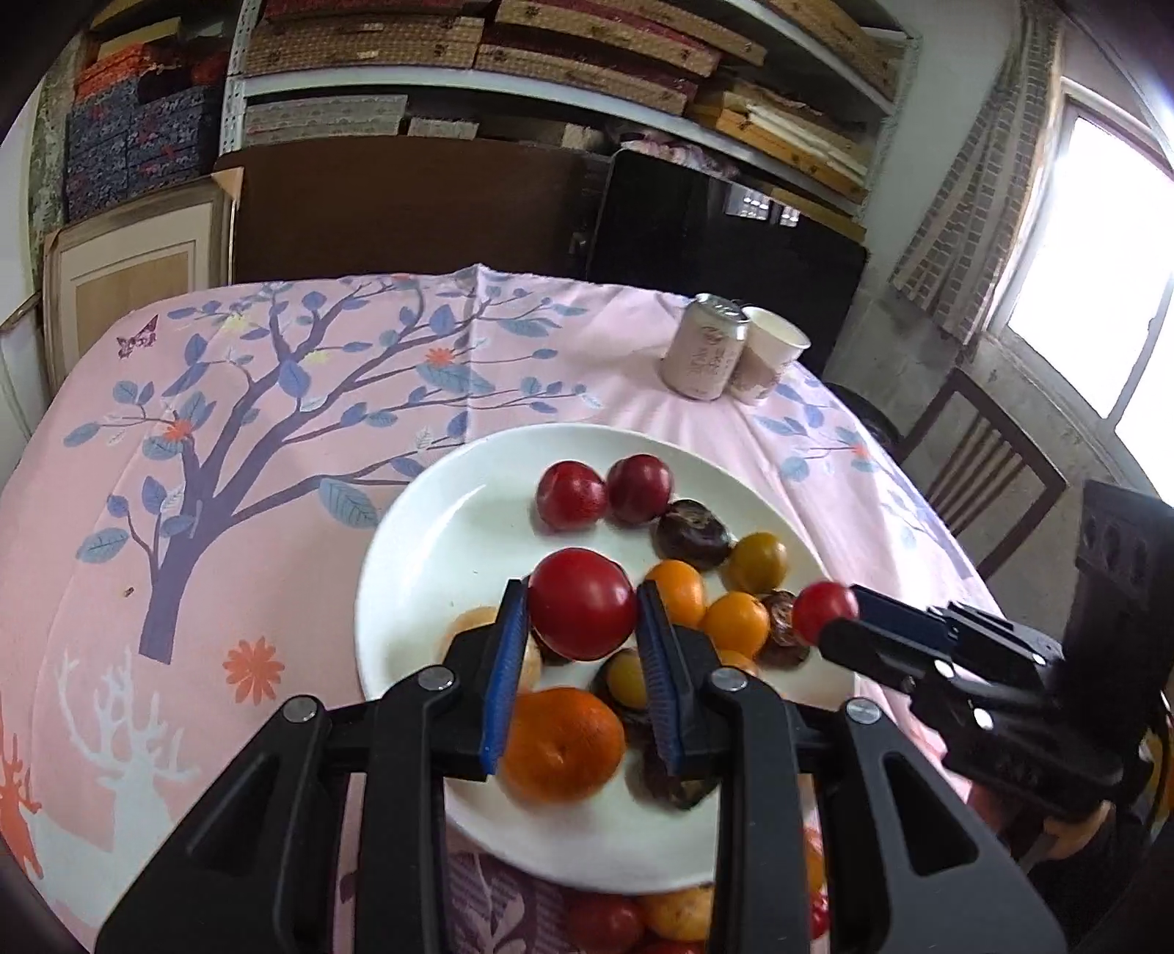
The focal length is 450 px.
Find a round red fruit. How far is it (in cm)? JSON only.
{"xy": [582, 606], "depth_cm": 11.1}
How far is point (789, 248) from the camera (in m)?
1.097
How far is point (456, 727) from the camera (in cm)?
6.9
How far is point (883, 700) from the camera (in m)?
0.218
